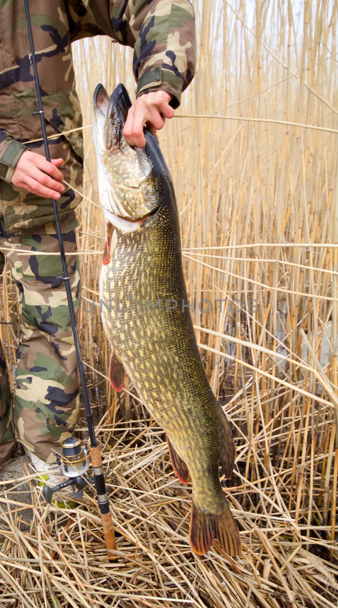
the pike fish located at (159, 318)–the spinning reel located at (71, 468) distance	43.3 cm.
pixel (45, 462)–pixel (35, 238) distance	50.9 cm.
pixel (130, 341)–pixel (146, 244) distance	17.0 cm.
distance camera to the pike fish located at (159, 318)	92.0 cm.
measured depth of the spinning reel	113.8 cm.
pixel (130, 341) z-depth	93.5 cm.
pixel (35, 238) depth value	116.5 cm.
